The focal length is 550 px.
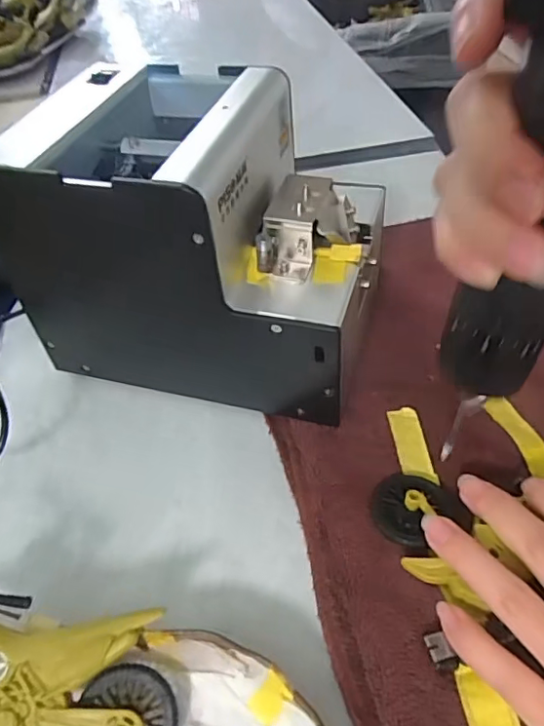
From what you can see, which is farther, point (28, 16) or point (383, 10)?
point (383, 10)

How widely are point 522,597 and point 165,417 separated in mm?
197

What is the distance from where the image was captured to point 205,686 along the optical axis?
0.228 m

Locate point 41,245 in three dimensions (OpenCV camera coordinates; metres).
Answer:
(-0.117, -0.060, 0.279)

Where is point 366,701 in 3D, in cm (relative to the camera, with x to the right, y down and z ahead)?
(3.6, 13.0, 21.8)

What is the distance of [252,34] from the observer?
1.085 metres

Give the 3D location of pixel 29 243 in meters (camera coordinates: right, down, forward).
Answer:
(-0.122, -0.061, 0.277)

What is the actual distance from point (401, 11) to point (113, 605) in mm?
1448

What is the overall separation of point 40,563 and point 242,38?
111.4 centimetres

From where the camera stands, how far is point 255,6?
1055 millimetres

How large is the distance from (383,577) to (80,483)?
162 millimetres

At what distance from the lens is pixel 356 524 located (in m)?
0.263

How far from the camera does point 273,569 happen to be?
26.2cm

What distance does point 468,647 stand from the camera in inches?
8.32

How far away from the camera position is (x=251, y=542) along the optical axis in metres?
0.272

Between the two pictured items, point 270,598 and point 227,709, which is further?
point 270,598

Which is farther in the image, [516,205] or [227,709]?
[227,709]

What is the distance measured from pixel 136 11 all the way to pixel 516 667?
135.8cm

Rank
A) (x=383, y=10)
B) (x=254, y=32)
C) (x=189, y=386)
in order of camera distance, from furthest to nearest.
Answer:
(x=383, y=10)
(x=254, y=32)
(x=189, y=386)

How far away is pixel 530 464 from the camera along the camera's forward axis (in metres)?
0.280

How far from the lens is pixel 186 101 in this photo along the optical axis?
0.316 m

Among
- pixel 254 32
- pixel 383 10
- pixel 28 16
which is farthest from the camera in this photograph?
pixel 383 10

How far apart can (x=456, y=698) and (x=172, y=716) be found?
0.357 feet
